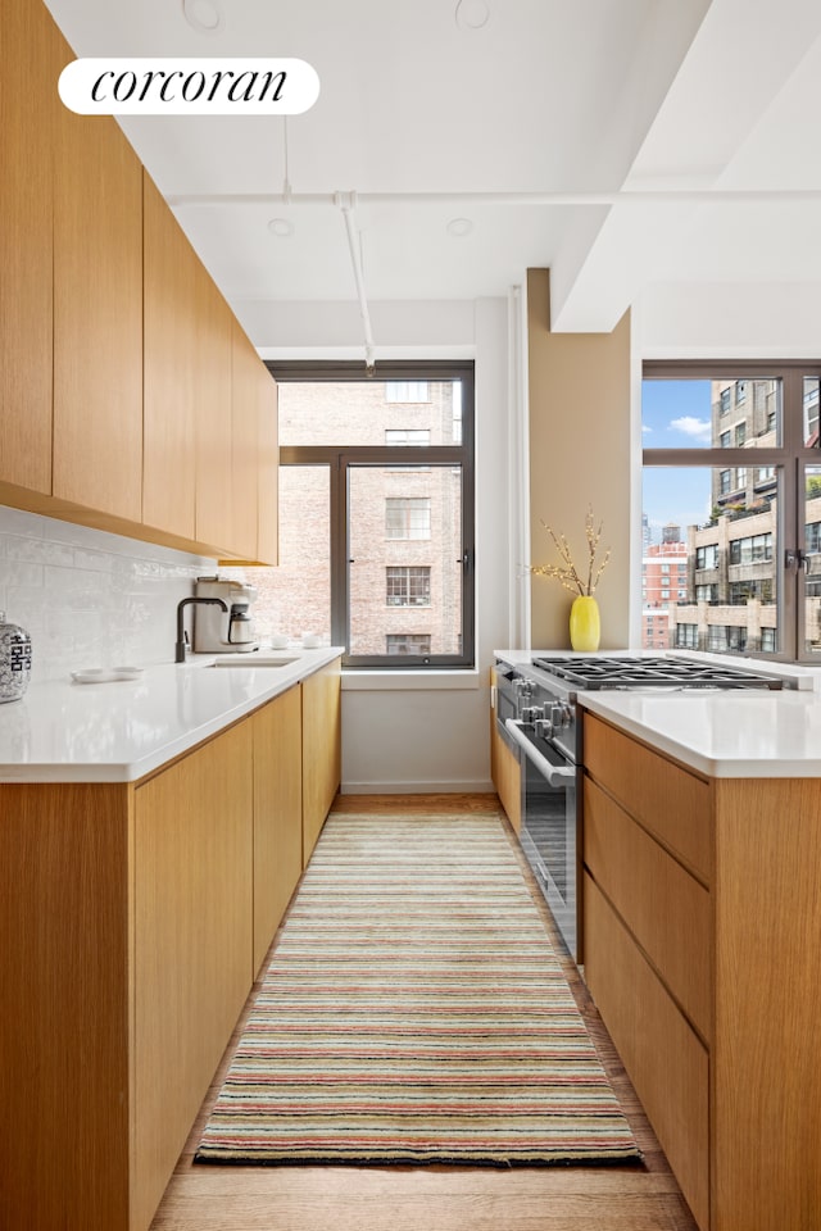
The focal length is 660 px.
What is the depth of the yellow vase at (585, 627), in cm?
341.0
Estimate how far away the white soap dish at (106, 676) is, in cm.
190.8
